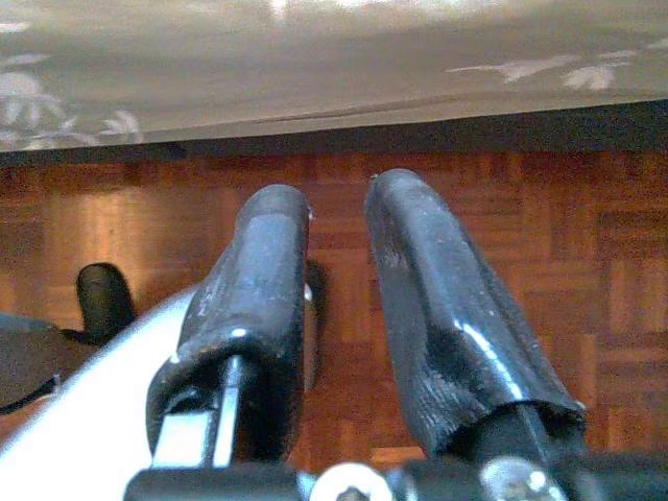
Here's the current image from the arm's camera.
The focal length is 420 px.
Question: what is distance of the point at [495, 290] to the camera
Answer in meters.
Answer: Roughly 0.063 meters.

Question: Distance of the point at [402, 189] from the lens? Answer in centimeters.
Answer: Roughly 8.1 centimeters from the viewpoint.

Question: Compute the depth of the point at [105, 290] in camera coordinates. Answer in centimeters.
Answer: Around 63.4 centimeters.

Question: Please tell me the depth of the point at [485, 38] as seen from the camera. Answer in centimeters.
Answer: Estimated at 30.5 centimeters.

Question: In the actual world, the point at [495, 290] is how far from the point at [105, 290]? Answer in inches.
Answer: Best guess: 26.8 inches.

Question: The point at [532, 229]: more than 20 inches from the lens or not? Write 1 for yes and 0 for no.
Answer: 1

